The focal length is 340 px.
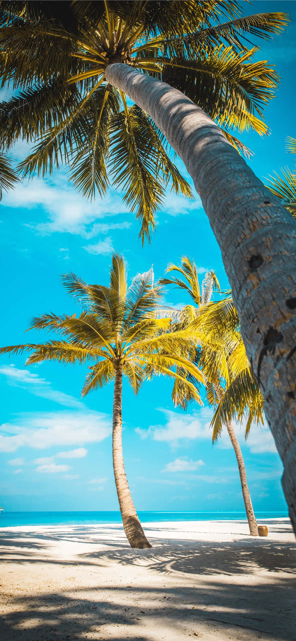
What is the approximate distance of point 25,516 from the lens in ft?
220

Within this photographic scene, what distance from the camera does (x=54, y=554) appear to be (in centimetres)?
779

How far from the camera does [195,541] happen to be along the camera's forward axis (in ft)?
35.6

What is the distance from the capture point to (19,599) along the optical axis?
3.93m

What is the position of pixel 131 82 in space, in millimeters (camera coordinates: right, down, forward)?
(-195, -2787, 3957)

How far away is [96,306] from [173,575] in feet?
22.5

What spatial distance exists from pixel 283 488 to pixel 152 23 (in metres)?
7.06

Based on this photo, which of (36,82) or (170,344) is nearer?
(36,82)

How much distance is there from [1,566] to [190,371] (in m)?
6.38

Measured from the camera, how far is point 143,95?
11.5 ft

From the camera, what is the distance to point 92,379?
12.0m

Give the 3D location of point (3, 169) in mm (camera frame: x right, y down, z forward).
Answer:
(-2941, -3073, 6863)

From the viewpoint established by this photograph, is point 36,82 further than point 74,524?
No

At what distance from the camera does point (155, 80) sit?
3559mm

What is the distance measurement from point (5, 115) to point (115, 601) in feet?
24.5

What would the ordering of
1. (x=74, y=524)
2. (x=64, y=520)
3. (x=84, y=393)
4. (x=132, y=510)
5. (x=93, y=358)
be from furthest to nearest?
(x=64, y=520), (x=74, y=524), (x=84, y=393), (x=93, y=358), (x=132, y=510)

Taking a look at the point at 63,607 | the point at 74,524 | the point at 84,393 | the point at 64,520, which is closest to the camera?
the point at 63,607

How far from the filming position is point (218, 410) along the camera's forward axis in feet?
25.7

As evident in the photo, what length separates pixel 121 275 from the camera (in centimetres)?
1104

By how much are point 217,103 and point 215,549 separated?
9.67 metres

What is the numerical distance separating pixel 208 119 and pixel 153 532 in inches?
711

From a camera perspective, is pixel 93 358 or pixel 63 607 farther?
pixel 93 358

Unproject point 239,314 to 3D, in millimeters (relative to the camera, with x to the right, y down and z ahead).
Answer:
(354, -23, 1314)
